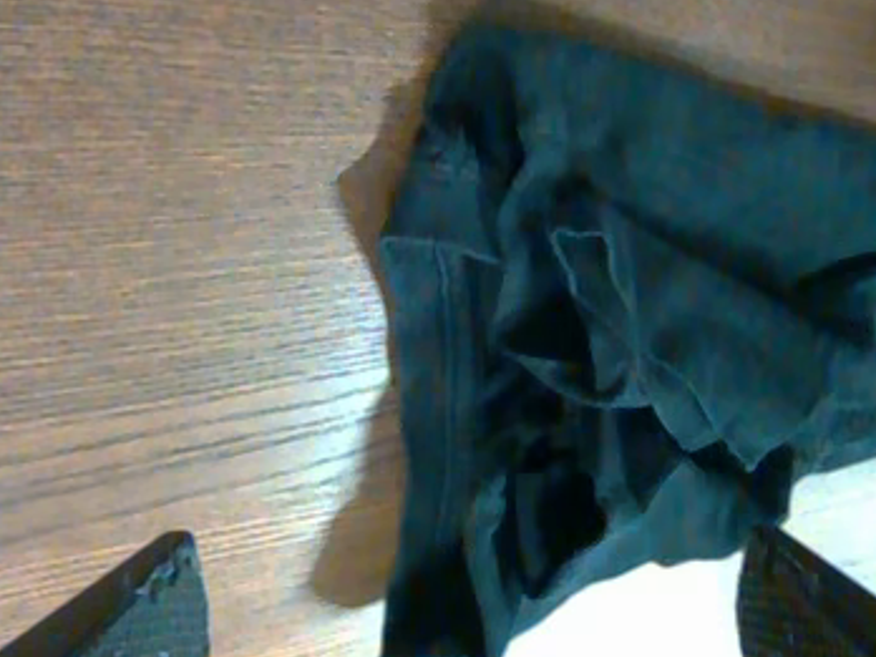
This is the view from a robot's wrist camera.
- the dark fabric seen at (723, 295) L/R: right
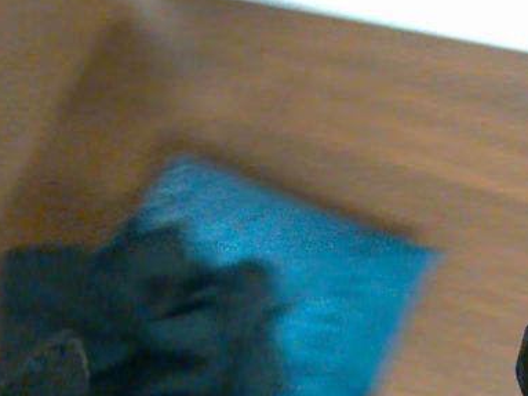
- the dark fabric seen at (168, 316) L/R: left
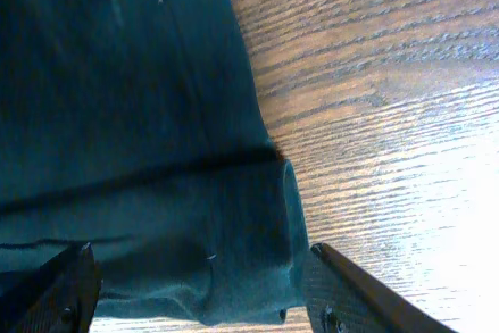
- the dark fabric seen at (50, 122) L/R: left
